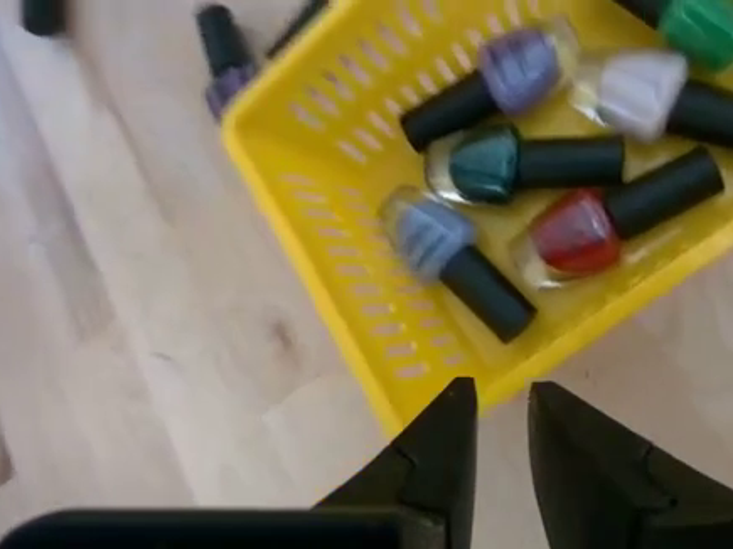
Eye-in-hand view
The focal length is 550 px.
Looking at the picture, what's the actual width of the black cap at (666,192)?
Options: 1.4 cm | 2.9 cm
1.4 cm
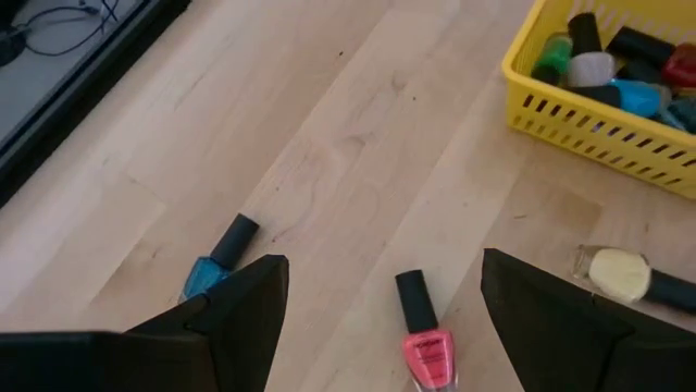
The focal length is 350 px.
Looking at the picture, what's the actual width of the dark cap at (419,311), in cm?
1.5 cm.
